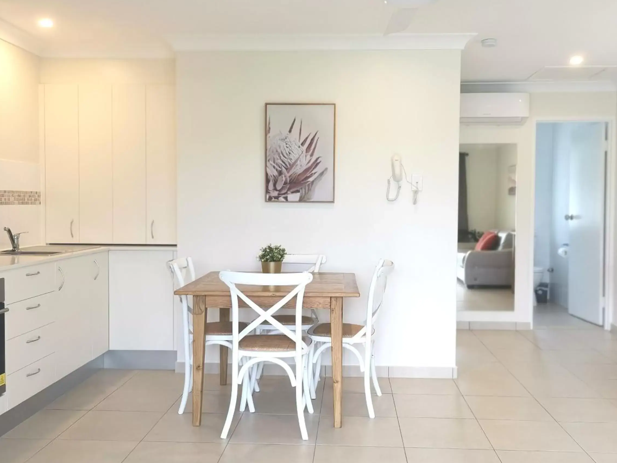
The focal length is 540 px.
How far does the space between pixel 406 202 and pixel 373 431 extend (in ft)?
5.28

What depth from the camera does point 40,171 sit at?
4216 mm

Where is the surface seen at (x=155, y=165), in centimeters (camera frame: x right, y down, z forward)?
(-119, -51, 419)

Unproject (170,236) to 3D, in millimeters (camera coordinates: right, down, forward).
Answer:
(-1075, 41, 4218)

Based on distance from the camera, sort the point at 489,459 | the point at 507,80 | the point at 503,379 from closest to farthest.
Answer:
the point at 489,459, the point at 503,379, the point at 507,80

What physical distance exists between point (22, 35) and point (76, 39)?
0.36 metres

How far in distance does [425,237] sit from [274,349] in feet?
4.89

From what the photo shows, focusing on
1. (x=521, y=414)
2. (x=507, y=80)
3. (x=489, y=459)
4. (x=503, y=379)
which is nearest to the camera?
(x=489, y=459)

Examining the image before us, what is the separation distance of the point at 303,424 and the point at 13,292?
1.71 metres

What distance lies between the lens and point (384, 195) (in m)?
3.83

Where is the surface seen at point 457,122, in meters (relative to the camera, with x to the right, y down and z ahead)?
(1.05, -0.77, 3.75)

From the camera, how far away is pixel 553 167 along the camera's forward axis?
6.40 m

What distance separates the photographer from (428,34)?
3.64 m

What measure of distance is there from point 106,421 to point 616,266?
15.3 ft

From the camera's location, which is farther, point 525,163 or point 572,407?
point 525,163

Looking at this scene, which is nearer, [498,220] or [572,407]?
[572,407]

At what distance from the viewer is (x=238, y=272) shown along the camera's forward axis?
295 centimetres

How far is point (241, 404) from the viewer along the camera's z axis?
10.7 ft

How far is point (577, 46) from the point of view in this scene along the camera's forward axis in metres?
3.90

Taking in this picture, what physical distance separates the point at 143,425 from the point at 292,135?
2.09m

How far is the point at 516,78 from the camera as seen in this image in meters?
4.98

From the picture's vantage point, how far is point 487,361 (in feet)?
14.0

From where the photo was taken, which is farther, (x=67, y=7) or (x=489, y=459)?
(x=67, y=7)
